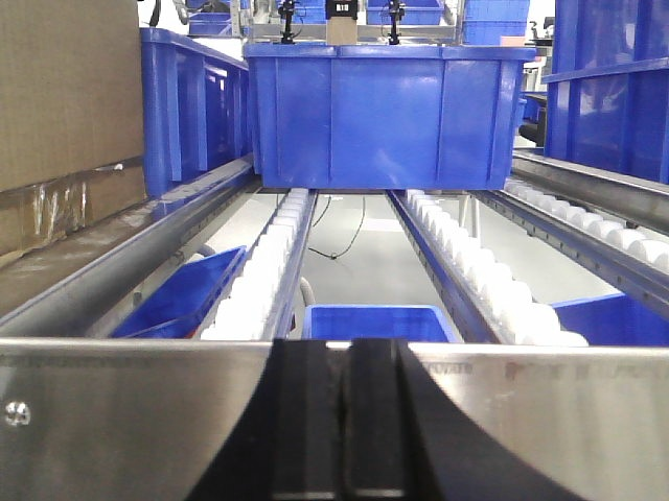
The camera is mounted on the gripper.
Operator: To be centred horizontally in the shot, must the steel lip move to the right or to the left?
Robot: right
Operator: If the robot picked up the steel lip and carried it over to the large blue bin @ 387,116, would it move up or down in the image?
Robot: up
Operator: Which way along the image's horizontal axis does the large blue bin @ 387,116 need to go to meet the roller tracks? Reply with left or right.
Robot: left
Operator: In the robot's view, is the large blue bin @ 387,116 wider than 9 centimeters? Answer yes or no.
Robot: yes
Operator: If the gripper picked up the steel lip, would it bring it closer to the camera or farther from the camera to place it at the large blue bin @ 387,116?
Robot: farther
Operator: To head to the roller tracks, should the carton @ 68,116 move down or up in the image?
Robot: down
